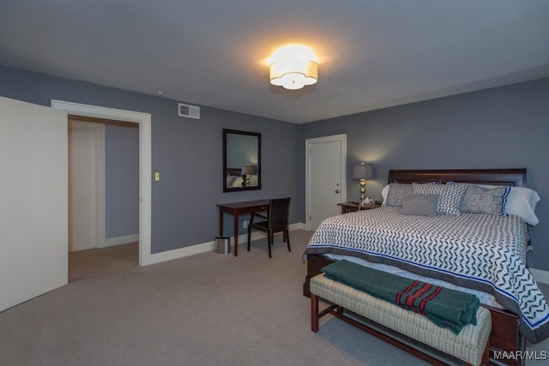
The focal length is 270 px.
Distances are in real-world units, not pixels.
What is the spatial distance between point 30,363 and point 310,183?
15.7 ft

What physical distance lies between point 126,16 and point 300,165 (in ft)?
14.5

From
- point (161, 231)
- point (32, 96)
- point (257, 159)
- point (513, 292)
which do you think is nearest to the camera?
point (513, 292)

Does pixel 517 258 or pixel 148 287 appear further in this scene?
pixel 148 287

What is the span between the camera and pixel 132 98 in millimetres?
3619

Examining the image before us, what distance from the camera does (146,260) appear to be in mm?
3752

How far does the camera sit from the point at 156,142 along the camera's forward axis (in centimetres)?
384

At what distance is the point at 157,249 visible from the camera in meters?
3.88

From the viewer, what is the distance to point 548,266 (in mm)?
3186

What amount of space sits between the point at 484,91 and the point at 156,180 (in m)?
4.56

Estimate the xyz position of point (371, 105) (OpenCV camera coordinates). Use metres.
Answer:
(1.56, -1.25, 4.43)

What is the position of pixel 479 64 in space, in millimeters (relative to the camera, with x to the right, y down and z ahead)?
(2052, -1187, 2750)

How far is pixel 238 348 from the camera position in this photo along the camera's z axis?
2.03 m

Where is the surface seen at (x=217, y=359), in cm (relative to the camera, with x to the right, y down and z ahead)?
(-40, 123, 191)

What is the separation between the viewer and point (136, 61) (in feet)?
8.71

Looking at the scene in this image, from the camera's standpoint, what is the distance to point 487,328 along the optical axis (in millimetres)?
1630

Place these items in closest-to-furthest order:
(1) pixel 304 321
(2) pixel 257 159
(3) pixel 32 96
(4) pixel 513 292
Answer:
(4) pixel 513 292 → (1) pixel 304 321 → (3) pixel 32 96 → (2) pixel 257 159

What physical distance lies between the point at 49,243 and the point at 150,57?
2.21 metres

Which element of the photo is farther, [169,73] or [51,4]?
[169,73]

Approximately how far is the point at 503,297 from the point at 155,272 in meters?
3.49

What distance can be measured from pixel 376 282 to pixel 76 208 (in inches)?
183

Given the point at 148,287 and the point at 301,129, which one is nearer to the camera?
the point at 148,287

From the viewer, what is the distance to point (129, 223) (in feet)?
16.3
